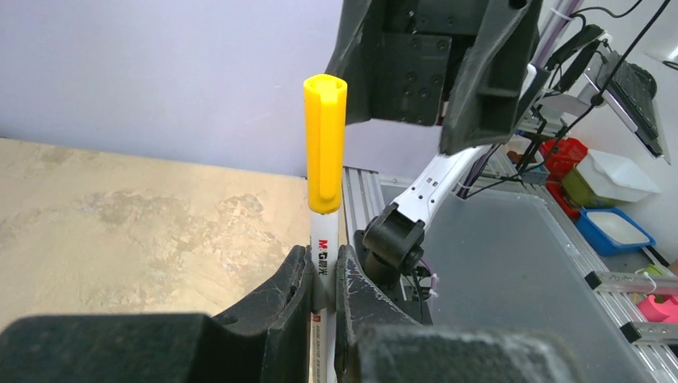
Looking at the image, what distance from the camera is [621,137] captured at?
8.343 ft

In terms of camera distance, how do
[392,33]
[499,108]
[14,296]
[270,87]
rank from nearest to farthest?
1. [499,108]
2. [392,33]
3. [14,296]
4. [270,87]

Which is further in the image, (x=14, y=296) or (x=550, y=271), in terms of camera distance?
(x=550, y=271)

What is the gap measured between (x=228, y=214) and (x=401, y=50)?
0.52m

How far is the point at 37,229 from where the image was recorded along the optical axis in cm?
53.3

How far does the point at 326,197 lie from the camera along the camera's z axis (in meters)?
0.11

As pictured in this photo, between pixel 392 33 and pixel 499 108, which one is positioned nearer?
pixel 499 108

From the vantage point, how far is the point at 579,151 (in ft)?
8.65

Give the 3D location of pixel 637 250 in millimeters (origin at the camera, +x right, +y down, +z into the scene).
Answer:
(2002, 396, 2272)

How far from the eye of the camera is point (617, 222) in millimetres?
2339

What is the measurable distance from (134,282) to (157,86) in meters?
0.37

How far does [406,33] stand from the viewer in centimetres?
19.5

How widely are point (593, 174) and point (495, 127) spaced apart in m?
2.71

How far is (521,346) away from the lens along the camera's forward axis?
0.110ft

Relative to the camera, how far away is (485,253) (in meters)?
0.71

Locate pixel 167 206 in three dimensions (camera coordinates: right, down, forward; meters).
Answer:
(-0.307, 0.028, 0.623)

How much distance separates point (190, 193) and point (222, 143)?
0.14 m
